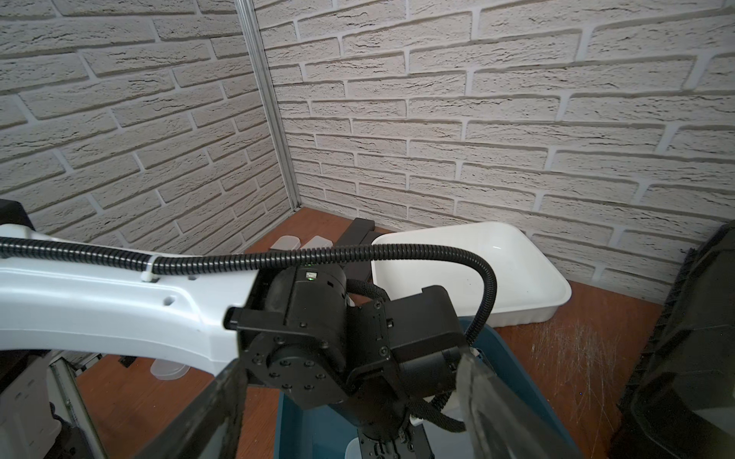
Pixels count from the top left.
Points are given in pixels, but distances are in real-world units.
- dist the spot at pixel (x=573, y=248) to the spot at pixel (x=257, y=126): 0.929 m
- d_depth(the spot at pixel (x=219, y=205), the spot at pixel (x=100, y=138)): 0.246 m
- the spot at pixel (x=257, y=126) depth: 0.863 m
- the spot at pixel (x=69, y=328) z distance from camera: 0.144 m
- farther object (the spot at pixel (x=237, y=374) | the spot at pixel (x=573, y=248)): The spot at pixel (x=573, y=248)
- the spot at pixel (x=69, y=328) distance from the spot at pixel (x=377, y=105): 0.661 m
